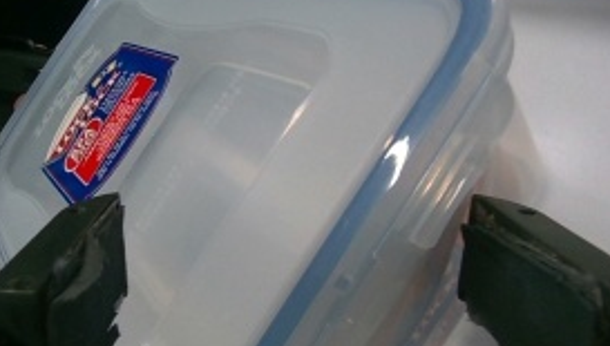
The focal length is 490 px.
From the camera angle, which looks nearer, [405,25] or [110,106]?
[405,25]

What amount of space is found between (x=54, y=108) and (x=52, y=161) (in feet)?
0.102

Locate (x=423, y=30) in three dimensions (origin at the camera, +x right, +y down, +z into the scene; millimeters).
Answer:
(22, -27, 95)

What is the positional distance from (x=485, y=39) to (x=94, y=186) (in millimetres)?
106

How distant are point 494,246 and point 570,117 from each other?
0.078m

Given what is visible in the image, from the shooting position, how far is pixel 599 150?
138 millimetres

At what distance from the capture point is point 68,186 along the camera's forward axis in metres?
0.144

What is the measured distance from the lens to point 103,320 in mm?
78

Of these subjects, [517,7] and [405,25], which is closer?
[405,25]

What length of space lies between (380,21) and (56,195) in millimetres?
109

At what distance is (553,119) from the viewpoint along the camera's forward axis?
0.487 ft

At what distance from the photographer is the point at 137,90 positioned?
14.5 cm

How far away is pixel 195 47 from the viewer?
0.455ft

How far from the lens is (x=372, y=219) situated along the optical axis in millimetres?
81

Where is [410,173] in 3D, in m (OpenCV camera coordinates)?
(0.017, 0.000, 0.083)

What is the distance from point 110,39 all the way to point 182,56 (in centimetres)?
5.5

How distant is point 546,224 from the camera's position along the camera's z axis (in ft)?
0.279

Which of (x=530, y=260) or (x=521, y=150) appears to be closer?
(x=530, y=260)

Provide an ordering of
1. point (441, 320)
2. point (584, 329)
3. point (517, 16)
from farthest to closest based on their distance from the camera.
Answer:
point (517, 16), point (441, 320), point (584, 329)

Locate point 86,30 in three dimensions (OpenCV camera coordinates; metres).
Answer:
(-0.093, -0.061, 0.200)

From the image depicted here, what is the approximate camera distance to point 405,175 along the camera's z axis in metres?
0.083

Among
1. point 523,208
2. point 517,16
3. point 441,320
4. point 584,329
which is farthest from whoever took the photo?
point 517,16

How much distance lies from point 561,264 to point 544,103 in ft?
0.301
